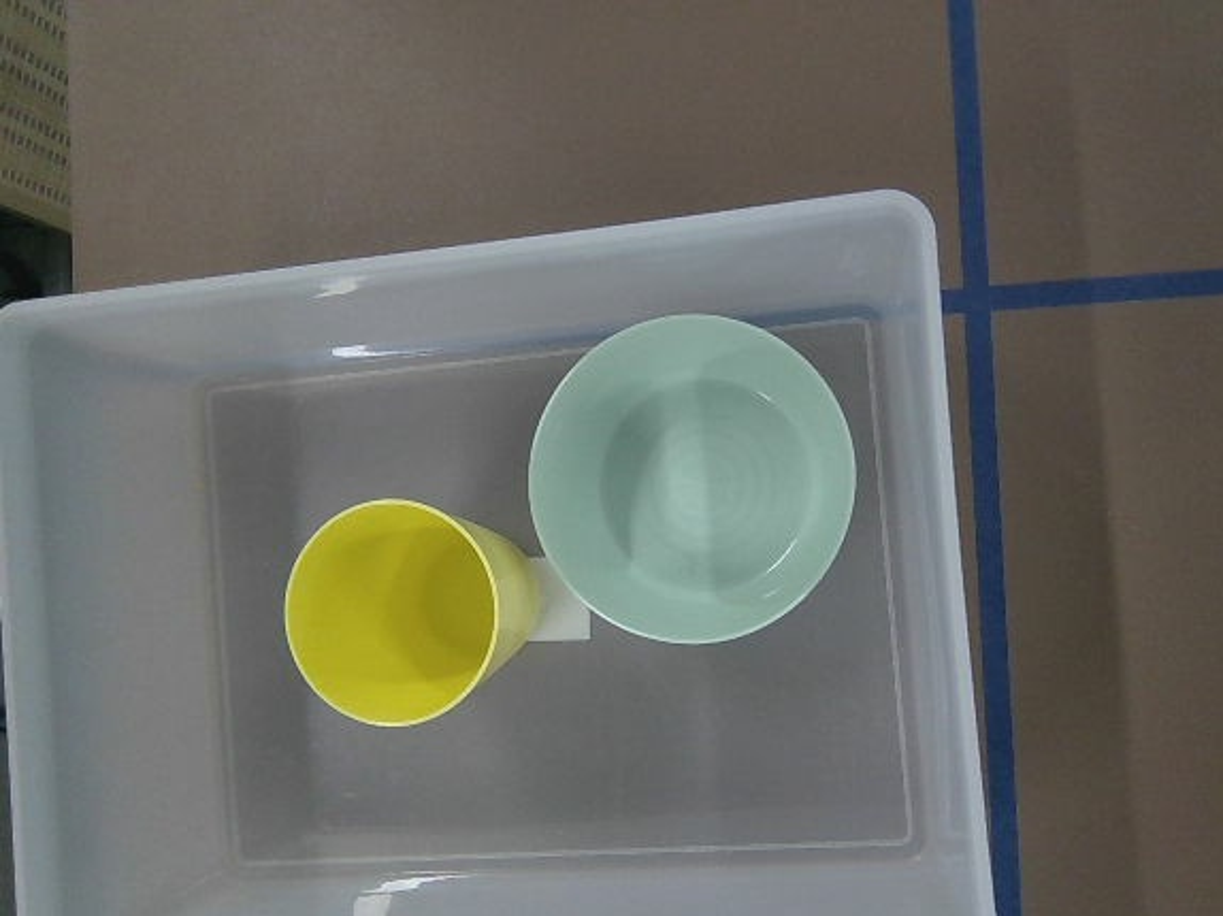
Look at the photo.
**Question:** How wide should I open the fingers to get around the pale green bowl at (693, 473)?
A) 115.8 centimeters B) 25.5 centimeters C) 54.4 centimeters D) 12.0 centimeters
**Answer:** D

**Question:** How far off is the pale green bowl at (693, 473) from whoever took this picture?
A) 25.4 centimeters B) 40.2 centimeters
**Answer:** B

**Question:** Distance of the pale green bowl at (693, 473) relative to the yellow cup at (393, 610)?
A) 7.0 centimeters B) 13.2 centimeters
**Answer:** B

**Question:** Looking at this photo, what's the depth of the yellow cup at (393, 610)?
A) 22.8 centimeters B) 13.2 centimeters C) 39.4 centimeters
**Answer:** C

